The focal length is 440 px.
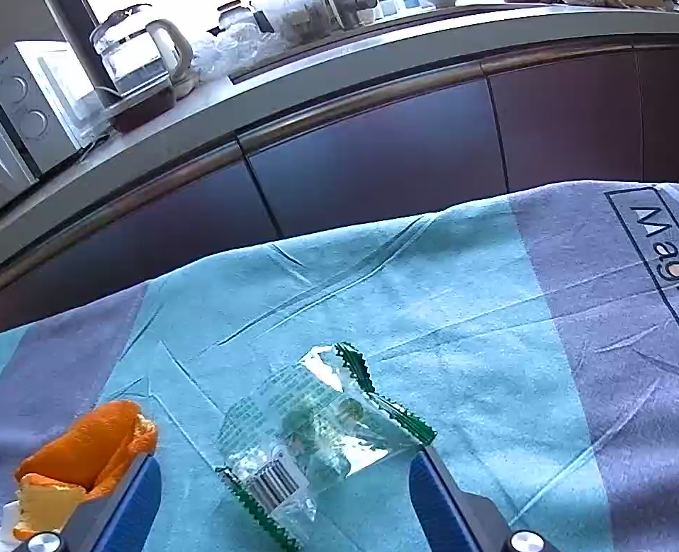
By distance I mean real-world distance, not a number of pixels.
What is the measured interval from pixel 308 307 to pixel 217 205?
13.30 inches

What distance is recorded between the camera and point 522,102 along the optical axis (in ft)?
1.812

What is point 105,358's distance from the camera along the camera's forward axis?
262 millimetres

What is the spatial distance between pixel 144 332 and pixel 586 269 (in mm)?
269

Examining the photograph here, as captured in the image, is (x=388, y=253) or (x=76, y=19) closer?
(x=388, y=253)

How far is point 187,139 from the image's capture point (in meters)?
0.477

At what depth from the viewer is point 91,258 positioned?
20.08 inches

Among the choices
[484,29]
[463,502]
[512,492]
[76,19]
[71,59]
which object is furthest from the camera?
[76,19]

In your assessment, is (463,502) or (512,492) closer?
(463,502)

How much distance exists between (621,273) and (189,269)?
273 millimetres

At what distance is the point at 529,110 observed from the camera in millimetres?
559

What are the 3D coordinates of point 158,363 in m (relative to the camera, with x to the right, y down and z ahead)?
(-0.108, 0.050, 0.240)

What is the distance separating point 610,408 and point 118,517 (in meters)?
0.166

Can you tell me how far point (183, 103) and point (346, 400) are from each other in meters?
0.655

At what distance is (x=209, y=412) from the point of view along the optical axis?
19.8cm

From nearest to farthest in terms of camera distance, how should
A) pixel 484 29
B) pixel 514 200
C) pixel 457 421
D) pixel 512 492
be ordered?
pixel 512 492
pixel 457 421
pixel 514 200
pixel 484 29

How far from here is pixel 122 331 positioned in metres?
0.279

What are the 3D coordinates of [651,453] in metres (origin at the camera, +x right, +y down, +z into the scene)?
(0.115, 0.055, 0.117)

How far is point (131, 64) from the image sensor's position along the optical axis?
0.781m

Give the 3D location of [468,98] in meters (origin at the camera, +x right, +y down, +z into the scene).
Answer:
(0.175, -0.240, 0.534)

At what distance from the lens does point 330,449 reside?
0.471 ft

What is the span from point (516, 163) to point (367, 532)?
0.590 m

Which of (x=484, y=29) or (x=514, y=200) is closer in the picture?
(x=514, y=200)
